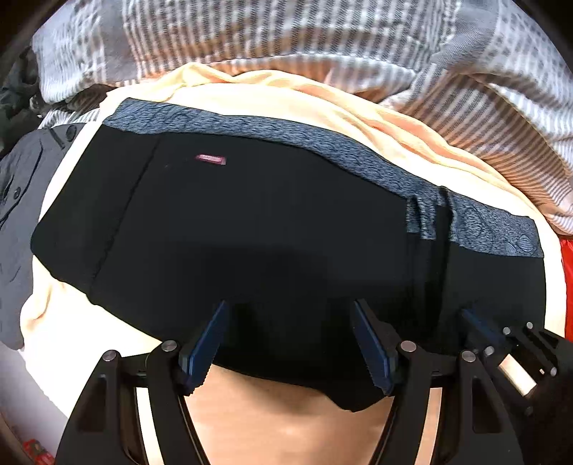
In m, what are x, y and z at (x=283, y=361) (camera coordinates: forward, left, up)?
(0.119, 0.003, -0.070)

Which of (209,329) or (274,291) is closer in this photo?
(209,329)

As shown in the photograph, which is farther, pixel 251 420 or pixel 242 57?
pixel 242 57

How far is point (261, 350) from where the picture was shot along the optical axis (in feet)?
0.395

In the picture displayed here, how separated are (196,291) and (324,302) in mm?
84

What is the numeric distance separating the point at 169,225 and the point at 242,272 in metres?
0.065

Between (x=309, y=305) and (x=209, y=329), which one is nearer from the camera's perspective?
(x=209, y=329)

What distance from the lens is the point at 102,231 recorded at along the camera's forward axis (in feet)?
0.440

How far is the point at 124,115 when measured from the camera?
14.9 cm

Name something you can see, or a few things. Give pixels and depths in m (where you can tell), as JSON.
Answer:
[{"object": "peach sheet", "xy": [286, 411], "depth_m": 0.129}, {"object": "grey-and-white striped blanket", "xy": [322, 42]}, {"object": "dark grey garment", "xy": [18, 186]}, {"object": "grey-blue waistband", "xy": [322, 143], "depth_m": 0.165}, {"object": "small pink label", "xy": [210, 159], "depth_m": 0.156}]

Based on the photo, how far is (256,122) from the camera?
0.518 feet

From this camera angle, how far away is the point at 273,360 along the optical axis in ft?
0.391

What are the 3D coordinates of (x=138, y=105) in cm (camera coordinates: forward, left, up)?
(15.1, 15.0, 13.9)

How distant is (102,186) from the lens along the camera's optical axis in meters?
0.142

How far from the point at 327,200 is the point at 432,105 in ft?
0.609

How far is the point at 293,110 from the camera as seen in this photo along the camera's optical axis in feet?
0.643

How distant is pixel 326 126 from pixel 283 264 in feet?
0.494

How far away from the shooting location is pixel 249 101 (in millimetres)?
193
